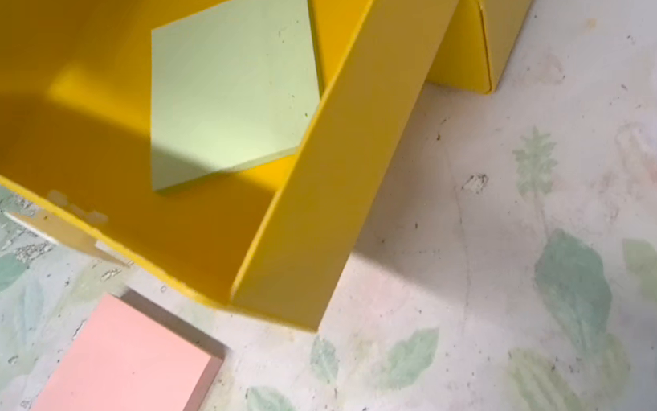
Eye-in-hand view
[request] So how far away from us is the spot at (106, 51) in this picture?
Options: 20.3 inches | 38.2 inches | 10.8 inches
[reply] 10.8 inches
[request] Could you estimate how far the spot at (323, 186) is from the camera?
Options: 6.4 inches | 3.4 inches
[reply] 6.4 inches
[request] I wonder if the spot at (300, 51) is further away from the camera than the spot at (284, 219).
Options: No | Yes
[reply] Yes
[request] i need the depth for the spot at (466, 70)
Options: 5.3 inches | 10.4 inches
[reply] 10.4 inches
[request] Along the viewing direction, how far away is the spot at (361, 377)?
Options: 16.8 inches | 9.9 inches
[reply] 9.9 inches
